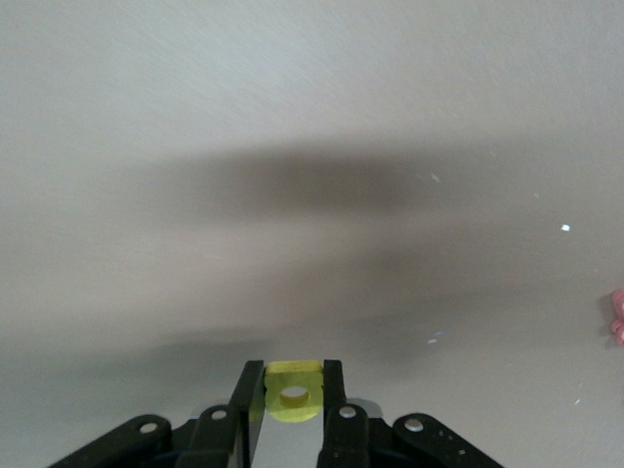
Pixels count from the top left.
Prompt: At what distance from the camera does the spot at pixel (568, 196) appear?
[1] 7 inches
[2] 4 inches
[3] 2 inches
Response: 1

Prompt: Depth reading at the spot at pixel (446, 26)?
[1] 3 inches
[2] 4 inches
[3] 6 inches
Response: 3

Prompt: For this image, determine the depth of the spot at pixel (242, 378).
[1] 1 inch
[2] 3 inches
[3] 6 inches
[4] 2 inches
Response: 3

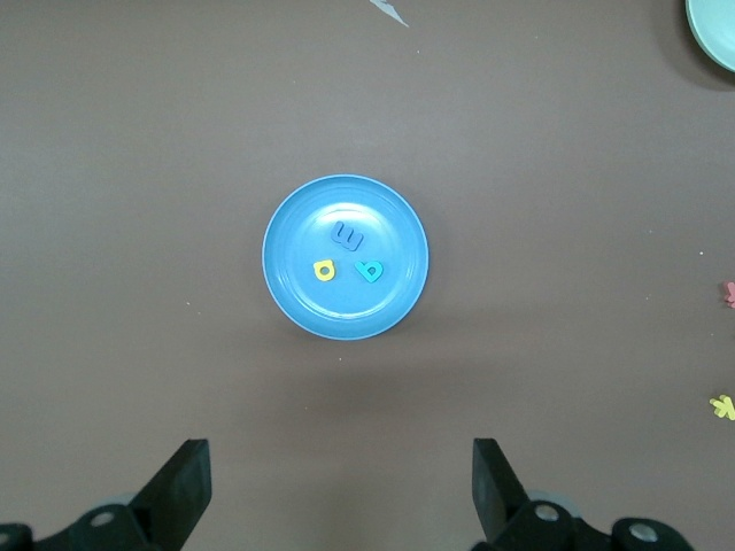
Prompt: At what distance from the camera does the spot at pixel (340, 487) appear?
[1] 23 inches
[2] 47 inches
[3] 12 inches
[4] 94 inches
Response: 1

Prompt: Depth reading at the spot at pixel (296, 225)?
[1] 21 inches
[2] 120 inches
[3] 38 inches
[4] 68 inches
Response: 1

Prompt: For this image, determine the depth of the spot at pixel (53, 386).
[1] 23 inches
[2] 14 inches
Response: 1

